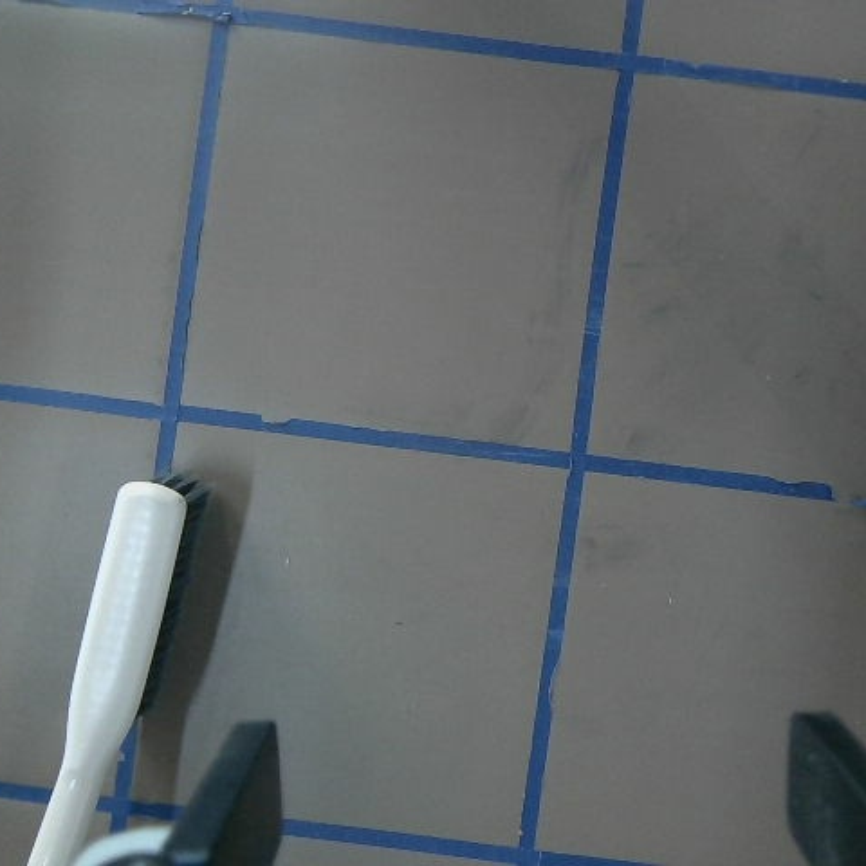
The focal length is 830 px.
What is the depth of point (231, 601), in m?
0.500
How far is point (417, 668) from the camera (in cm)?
49.9
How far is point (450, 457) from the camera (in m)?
0.497
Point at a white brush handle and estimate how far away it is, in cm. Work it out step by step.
Position in the image: (128, 599)
Endpoints: (76, 670), (143, 686)
Size in pixels = sqrt((143 - 76)^2 + (686 - 670)^2) = 69 px
Real size: about 3.6 cm
Distance = focal length * real size / size in pixels = 830 * 3.6 / 69 = 43.3 cm
